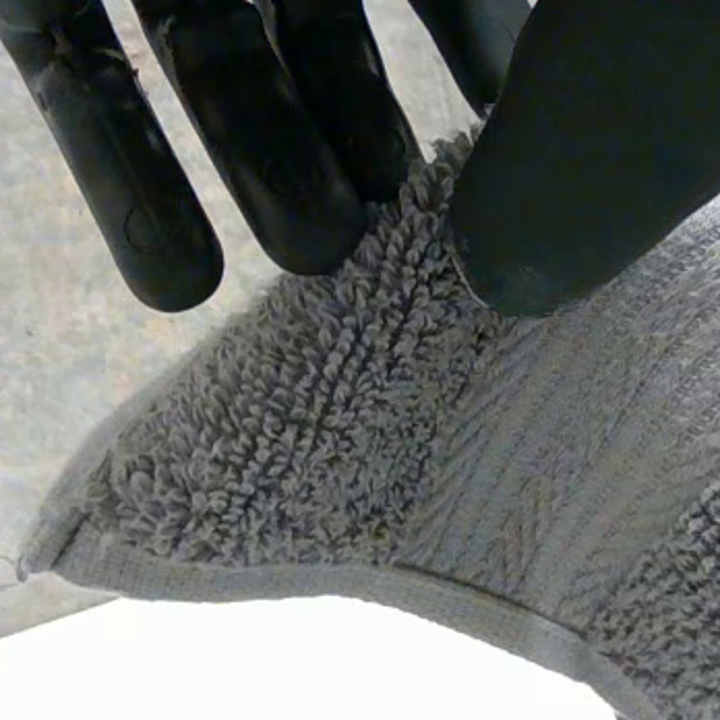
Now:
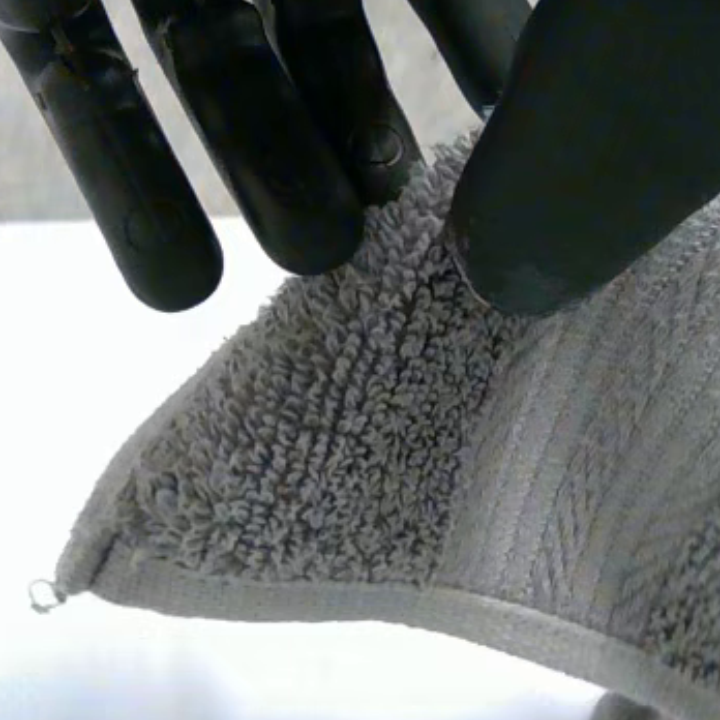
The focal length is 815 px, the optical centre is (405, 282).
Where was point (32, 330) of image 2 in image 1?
[328, 712]
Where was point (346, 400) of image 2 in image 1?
moved
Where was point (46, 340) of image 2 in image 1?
out of view
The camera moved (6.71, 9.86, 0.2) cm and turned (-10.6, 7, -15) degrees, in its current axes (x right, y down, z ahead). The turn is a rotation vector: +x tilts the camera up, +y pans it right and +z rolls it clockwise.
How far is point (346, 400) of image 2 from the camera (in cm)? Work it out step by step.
Match in image 1: it moved, so can't triangulate
Depth by eye ≈ 12.2 cm
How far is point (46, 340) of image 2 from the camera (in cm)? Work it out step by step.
Match in image 1: out of view, so can't triangulate
Depth by eye ≈ 45.0 cm
